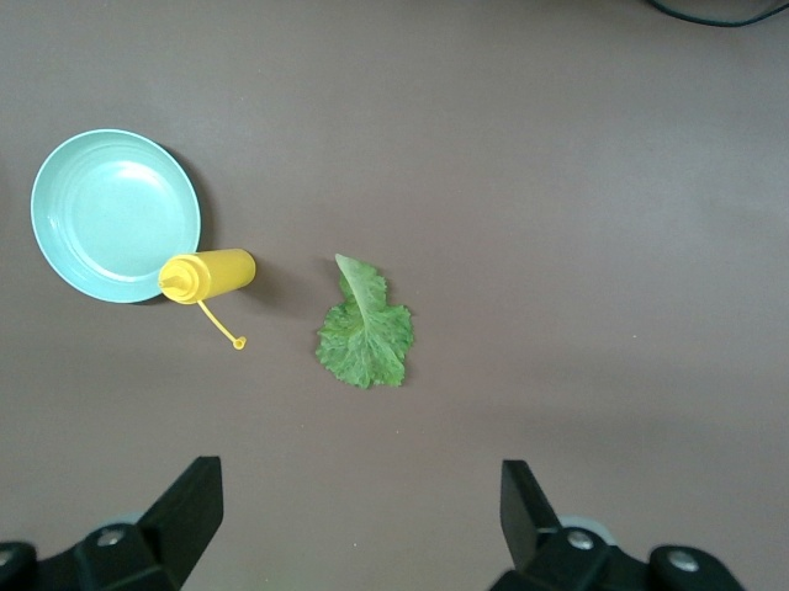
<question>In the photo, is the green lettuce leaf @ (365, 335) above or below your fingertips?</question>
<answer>In the photo, the green lettuce leaf @ (365, 335) is above the fingertips.</answer>
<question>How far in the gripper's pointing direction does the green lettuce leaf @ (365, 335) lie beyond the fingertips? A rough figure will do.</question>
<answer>In the gripper's forward direction, the gap from the tips to the green lettuce leaf @ (365, 335) measures 40 cm.</answer>
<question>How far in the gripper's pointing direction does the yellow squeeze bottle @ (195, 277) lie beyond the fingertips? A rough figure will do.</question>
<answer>In the gripper's forward direction, the gap from the tips to the yellow squeeze bottle @ (195, 277) measures 28 cm.</answer>
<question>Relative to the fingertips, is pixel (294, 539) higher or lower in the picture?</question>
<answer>In the picture, pixel (294, 539) appears lower than the fingertips.</answer>
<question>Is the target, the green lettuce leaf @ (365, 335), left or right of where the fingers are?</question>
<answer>In this image, the green lettuce leaf @ (365, 335) sits on the gripper's left.</answer>
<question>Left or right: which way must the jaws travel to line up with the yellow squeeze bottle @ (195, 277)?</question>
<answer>To bring the tool in line with the yellow squeeze bottle @ (195, 277), nudge it left.</answer>
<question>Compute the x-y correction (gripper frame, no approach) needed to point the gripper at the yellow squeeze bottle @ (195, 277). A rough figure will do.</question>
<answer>In the tool frame, pointing the fingers straight at the yellow squeeze bottle @ (195, 277) calls for a shift of 17 cm to the left and 5 cm up.</answer>
